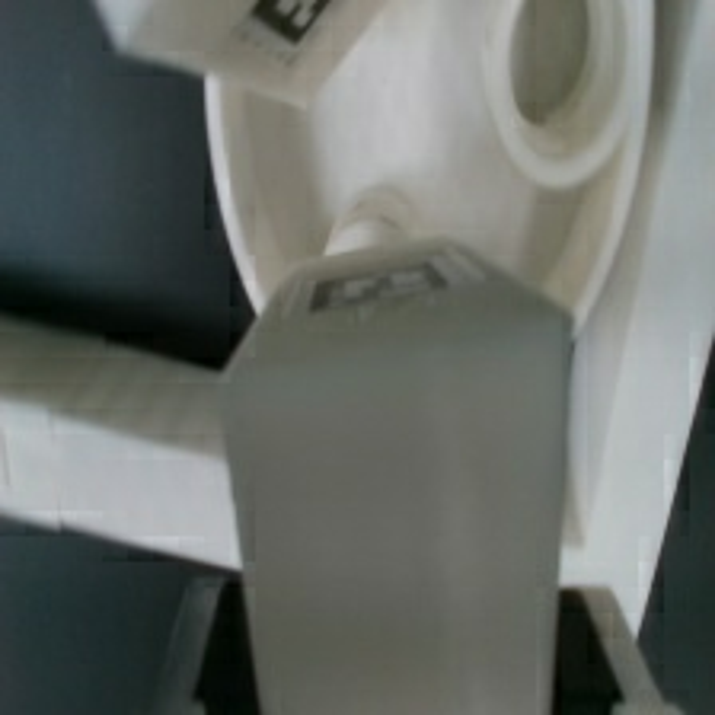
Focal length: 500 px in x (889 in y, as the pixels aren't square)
Input: Guess how far the open socket at (x=563, y=81) is from the lens. Answer in centimeters. No need to be exact. Just the number.
Output: 13
